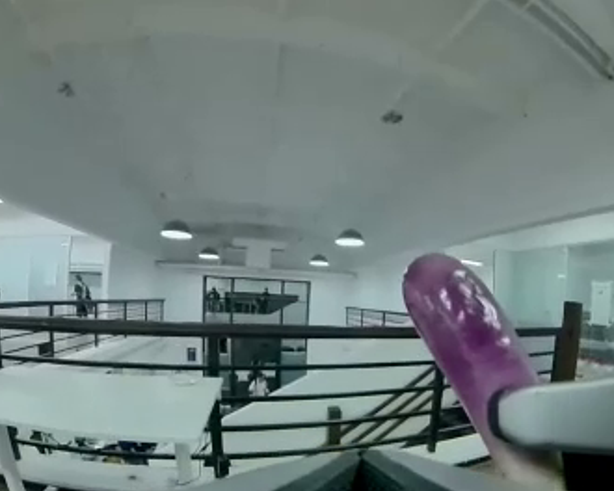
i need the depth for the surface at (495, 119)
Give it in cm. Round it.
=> 323 cm
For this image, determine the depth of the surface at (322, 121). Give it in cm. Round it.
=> 411 cm
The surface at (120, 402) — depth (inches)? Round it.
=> 36 in
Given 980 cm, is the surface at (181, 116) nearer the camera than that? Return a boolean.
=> true
